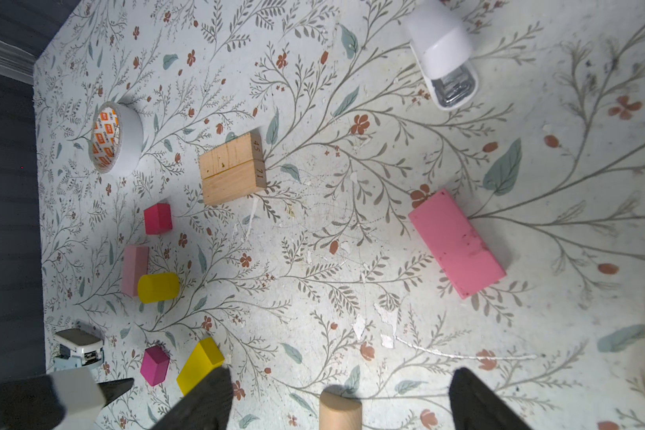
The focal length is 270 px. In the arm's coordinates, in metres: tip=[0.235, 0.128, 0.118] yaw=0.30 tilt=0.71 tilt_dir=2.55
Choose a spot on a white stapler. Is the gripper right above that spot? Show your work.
White stapler: pixel (443, 57)
Where the gripper would land: (411, 315)
Gap right in the picture ≈ 0.031 m
Gap up in the picture ≈ 0.139 m
Picture right, in the arm's axes = (cos(yaw), sin(yaw)) = (cos(0.30), sin(0.30)) = (0.955, 0.296)
Picture up, in the arm's axes = (-sin(yaw), cos(yaw)) = (-0.296, 0.955)
Move = gap right × picture right + gap up × picture up = 0.031 × (0.955, 0.296) + 0.139 × (-0.296, 0.955) = (-0.012, 0.142) m
Goal = tip + move = (0.235, 0.128) + (-0.012, 0.142) = (0.223, 0.270) m
Length of the move = √((-0.012)² + 0.142²) = 0.143 m
Lined up (within 0.02 m)? 0.143 ≥ 0.02, so no
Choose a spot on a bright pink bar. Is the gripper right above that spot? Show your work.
Bright pink bar: pixel (456, 243)
Where the gripper would land: (411, 315)
Gap right in the picture ≈ 0.032 m
Gap up in the picture ≈ 0.048 m
Picture right, in the arm's axes = (cos(yaw), sin(yaw)) = (cos(0.30), sin(0.30)) = (0.955, 0.296)
Picture up, in the arm's axes = (-sin(yaw), cos(yaw)) = (-0.296, 0.955)
Move = gap right × picture right + gap up × picture up = 0.032 × (0.955, 0.296) + 0.048 × (-0.296, 0.955) = (0.016, 0.055) m
Goal = tip + move = (0.235, 0.128) + (0.016, 0.055) = (0.251, 0.183) m
Length of the move = √(0.016² + 0.055²) = 0.057 m
Lined up (within 0.02 m)? 0.057 ≥ 0.02, so no
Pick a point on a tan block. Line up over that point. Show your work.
Tan block: pixel (234, 172)
Where the gripper would land: (411, 315)
Gap right in the picture ≈ -0.162 m
Gap up in the picture ≈ 0.114 m
Picture right, in the arm's axes = (cos(yaw), sin(yaw)) = (cos(0.30), sin(0.30)) = (0.955, 0.296)
Picture up, in the arm's axes = (-sin(yaw), cos(yaw)) = (-0.296, 0.955)
Move = gap right × picture right + gap up × picture up = -0.162 × (0.955, 0.296) + 0.114 × (-0.296, 0.955) = (-0.188, 0.061) m
Goal = tip + move = (0.235, 0.128) + (-0.188, 0.061) = (0.047, 0.189) m
Length of the move = √((-0.188)² + 0.061²) = 0.198 m
Lined up to begin with (within 0.02 m)? 0.198 ≥ 0.02, so no
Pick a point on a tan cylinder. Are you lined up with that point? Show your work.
Tan cylinder: pixel (340, 420)
Where the gripper would land: (411, 315)
Gap right in the picture ≈ -0.050 m
Gap up in the picture ≈ -0.074 m
Picture right, in the arm's axes = (cos(yaw), sin(yaw)) = (cos(0.30), sin(0.30)) = (0.955, 0.296)
Picture up, in the arm's axes = (-sin(yaw), cos(yaw)) = (-0.296, 0.955)
Move = gap right × picture right + gap up × picture up = -0.050 × (0.955, 0.296) + (-0.074) × (-0.296, 0.955) = (-0.026, -0.085) m
Goal = tip + move = (0.235, 0.128) + (-0.026, -0.085) = (0.209, 0.043) m
Length of the move = √((-0.026)² + (-0.085)²) = 0.089 m
Lined up (within 0.02 m)? 0.089 ≥ 0.02, so no
